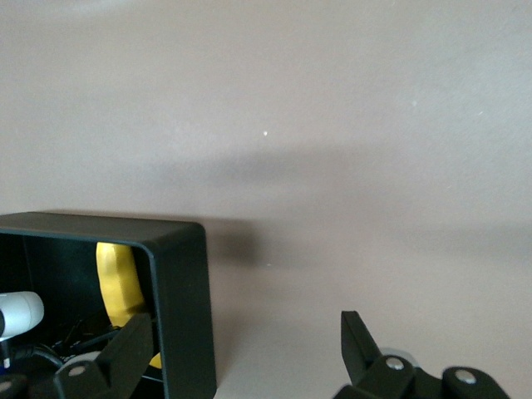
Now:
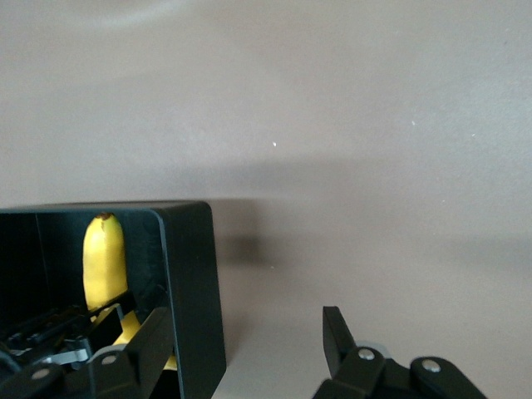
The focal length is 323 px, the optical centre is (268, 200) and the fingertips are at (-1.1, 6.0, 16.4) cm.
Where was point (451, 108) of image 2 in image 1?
[456, 84]
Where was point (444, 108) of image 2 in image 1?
[448, 85]
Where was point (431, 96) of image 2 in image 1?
[434, 72]
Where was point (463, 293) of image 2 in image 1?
[473, 284]
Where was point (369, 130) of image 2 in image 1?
[367, 113]
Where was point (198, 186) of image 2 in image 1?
[186, 182]
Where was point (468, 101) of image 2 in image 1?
[474, 76]
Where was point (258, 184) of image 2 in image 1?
[250, 177]
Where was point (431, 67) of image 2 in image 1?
[433, 40]
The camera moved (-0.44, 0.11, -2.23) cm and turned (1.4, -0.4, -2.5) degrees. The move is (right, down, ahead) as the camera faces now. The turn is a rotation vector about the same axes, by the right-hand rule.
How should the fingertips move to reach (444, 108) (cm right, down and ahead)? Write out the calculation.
In image 1: (448, 85)
Lens distortion: small
Corrected for the turn = (448, 85) rotated by (-1.4, 0.4, 2.5) degrees = (454, 101)
Disparity in x = 454 − 444 = 10 px
Pixels from centre = 454 − 268 = 186 px
Depth = (focal length × move right − pixels from centre × move ahead) ÷ disparity = (323 × (-0.44) − 186 × (-2.23)) ÷ 10 = (-142.12 − (-414.78)) ÷ 10 = 272.66 ÷ 10 = 27.3 cm
Right of the camera ≈ 15.1 cm
Down from the camera ≈ -7.9 cm
Offset = (right, down, depth) − fingertips = (15.1, -7.9, 27.3) − (-1.1, 6.0, 16.4) = (16.2, -13.9, 10.9) cm
Would the fingertips close on that exact spot? no
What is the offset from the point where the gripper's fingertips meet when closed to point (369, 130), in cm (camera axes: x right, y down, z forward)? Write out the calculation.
In image 1: (367, 113)
Lens distortion: small
Corrected for the turn = (367, 113) rotated by (-1.4, 0.4, 2.5) degrees = (372, 126)
Disparity in y = 126 − 130 = -4 px, too small to triangulate
Depth by eye ≈ 30.6 cm
Right of the camera = (x − centre x) × depth ÷ focal length = (369 − 268) × 30.6 ÷ 323 = 9.6 cm
Down from the camera = (y − centre y) × depth ÷ focal length = (130 − 200) × 30.6 ÷ 323 = -6.6 cm
Offset = (right, down, depth) − fingertips = (9.6, -6.6, 30.6) − (-1.1, 6.0, 16.4) = (10.7, -12.6, 14.2) cm
Would the fingertips close on that exact spot? no
